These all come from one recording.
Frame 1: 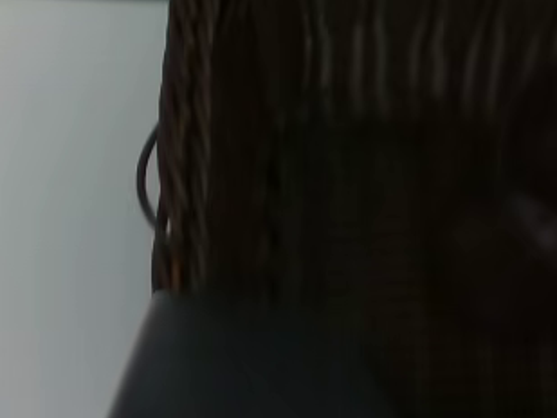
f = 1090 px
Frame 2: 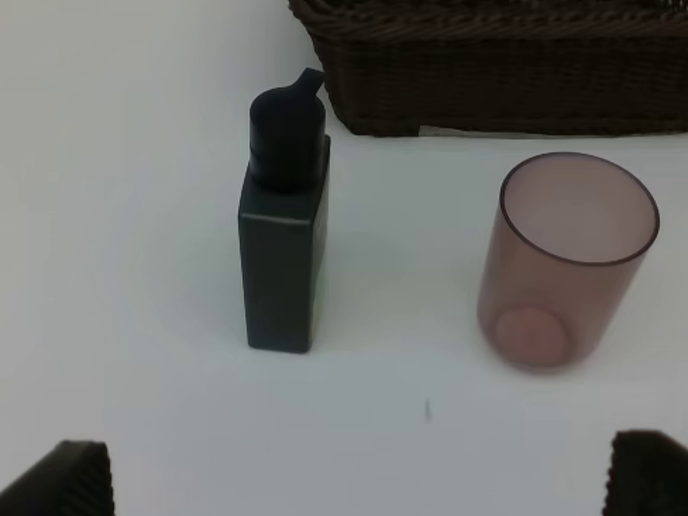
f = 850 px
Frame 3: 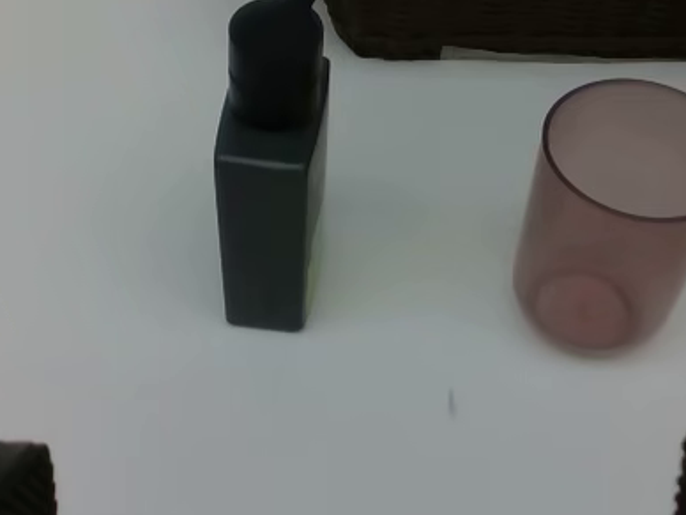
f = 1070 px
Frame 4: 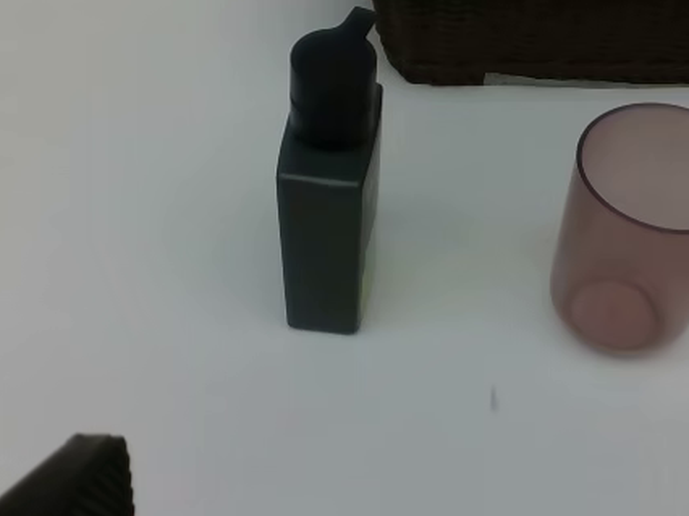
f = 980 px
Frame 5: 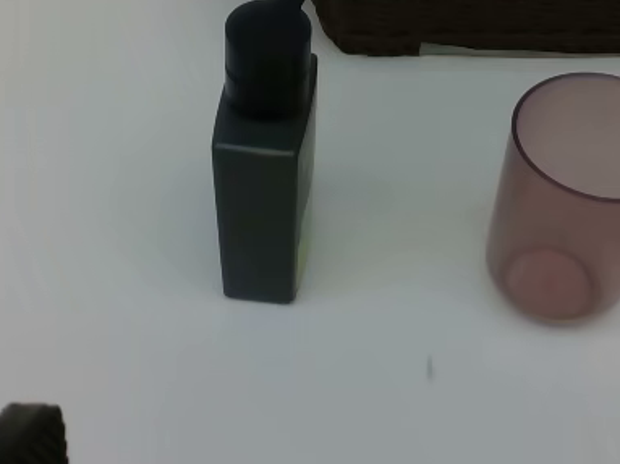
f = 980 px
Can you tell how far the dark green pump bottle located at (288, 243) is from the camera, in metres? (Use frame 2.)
0.37
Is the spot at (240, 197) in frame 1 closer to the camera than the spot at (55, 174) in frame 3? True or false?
True
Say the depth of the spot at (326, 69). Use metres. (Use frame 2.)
0.52
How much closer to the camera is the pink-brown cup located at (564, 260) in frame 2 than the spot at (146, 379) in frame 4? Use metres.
0.07
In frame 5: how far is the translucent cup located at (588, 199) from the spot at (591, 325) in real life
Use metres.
0.10
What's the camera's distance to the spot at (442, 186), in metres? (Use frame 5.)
0.49
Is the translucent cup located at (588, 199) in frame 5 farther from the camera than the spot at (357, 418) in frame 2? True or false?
False
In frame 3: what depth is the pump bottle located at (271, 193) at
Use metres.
0.37
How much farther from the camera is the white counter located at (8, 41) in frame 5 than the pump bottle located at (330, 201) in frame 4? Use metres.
0.18
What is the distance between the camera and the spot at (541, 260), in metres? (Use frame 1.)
0.40
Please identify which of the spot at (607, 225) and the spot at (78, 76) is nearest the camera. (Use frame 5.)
spot at (607, 225)
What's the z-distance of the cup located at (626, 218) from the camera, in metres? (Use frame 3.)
0.36
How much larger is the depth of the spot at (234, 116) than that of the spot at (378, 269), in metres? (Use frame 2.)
0.08
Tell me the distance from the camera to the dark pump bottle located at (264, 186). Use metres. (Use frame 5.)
0.38
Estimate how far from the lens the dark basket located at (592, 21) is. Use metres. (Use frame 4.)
0.49
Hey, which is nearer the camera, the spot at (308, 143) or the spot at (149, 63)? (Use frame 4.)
spot at (308, 143)
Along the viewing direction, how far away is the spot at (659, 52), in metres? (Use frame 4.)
0.52
